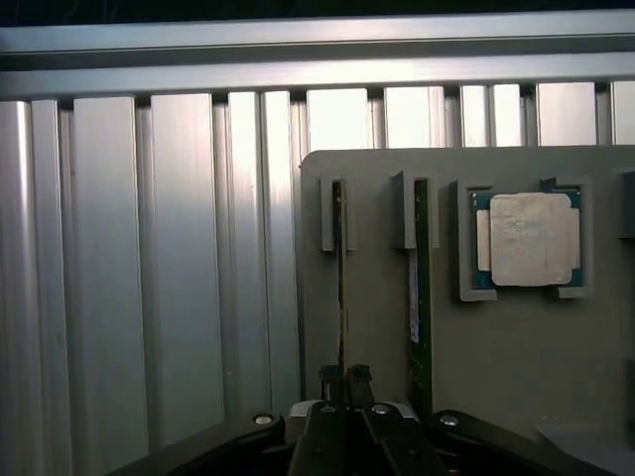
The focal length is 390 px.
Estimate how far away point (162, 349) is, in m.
0.199
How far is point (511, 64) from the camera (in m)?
0.203
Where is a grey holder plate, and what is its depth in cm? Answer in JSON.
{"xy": [376, 328], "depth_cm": 19.3}
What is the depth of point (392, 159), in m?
0.195
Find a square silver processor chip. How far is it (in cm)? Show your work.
Location: (525, 238)
Edges: (533, 192), (536, 285)
Span in the image = sqrt((536 - 533)**2 + (285 - 192)**2) = 93 px
Actual span ~ 4.3 cm
Depth = focal length * actual span / span in the image = 390 * 4.3 / 93 = 18.0 cm
